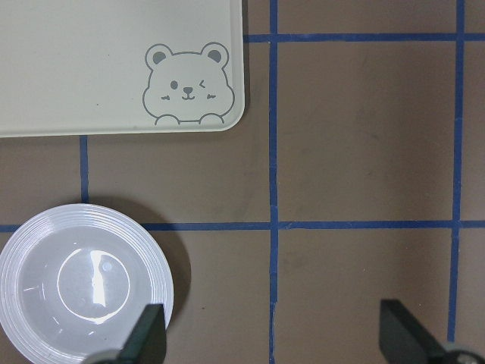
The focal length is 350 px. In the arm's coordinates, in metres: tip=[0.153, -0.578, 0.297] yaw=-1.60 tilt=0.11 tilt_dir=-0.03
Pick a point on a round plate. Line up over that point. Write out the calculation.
Round plate: pixel (83, 269)
Spot straight below the gripper: (254, 226)
Offset right in the picture ~ -0.223 m
Offset up in the picture ~ -0.051 m
Picture right, in the arm's axes = (cos(yaw), sin(yaw)) = (cos(-1.60), sin(-1.60)) = (-0.029, -1.000)
Picture up, in the arm's axes = (-sin(yaw), cos(yaw)) = (1.000, -0.029)
Move = offset right * picture right + offset up * picture up = -0.223 * (-0.029, -1.000) + (-0.051) * (1.000, -0.029) = (-0.045, 0.224) m
New position = tip + move = (0.153, -0.578) + (-0.045, 0.224) = (0.108, -0.354) m
Length of the move = sqrt((-0.045)**2 + 0.224**2) = 0.228 m
Lined up to begin with (within 0.02 m)? 0.228 >= 0.02, so no
